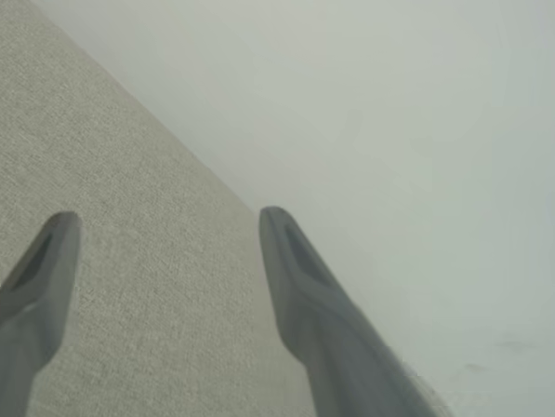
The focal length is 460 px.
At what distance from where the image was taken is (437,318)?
2.910 ft

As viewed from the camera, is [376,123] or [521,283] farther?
[521,283]

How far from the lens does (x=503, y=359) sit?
3.158 ft

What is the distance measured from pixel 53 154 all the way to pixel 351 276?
24.63 inches

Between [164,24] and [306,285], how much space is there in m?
0.539

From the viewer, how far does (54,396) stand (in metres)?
0.193

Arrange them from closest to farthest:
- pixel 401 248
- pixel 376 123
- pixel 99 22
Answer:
pixel 99 22, pixel 376 123, pixel 401 248

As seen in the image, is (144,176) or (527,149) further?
(527,149)

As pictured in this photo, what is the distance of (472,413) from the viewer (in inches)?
42.18

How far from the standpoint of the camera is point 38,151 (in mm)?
258

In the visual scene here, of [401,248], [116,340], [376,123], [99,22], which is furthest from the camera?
[401,248]

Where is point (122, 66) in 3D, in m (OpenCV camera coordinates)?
(-0.203, -0.188, 0.569)

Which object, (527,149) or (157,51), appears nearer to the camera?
(157,51)

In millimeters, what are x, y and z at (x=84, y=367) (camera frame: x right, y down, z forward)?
(-94, 78, 213)

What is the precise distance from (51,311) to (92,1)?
0.547 meters

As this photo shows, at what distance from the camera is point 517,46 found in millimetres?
603

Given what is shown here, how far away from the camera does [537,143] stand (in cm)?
68.6

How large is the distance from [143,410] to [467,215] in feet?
2.087

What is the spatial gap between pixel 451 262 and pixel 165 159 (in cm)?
57.4

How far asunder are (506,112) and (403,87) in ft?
0.476

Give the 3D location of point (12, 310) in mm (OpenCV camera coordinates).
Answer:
(-48, 19, 76)

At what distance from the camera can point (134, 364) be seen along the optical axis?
24.0cm

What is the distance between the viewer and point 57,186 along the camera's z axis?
256 mm
